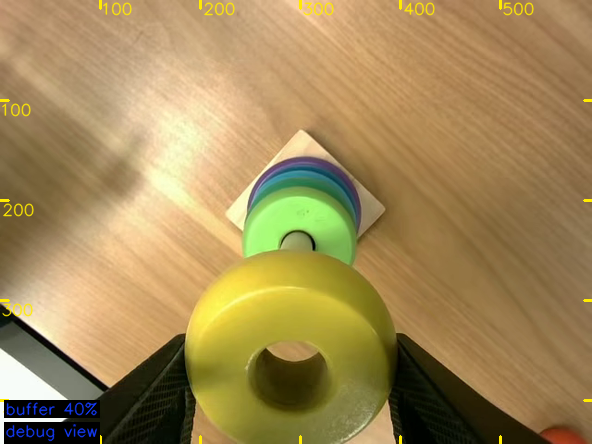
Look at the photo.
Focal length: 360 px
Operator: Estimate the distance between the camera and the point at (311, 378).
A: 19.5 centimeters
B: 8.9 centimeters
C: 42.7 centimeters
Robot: B
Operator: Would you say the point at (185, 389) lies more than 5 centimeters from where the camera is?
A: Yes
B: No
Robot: A
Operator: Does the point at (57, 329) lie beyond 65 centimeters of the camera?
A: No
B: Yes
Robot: A
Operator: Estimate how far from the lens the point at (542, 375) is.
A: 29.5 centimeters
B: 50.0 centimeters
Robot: A
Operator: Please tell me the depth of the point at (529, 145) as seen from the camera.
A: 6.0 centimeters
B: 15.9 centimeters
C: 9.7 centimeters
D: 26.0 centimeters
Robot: D
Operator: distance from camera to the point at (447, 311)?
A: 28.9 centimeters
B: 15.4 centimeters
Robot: A
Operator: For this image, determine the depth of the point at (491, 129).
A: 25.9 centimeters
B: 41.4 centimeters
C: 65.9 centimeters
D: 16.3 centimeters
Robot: A
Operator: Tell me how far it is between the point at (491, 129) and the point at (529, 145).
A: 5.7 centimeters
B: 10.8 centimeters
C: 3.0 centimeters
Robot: C
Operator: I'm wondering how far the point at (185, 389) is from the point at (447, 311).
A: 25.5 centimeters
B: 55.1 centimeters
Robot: A
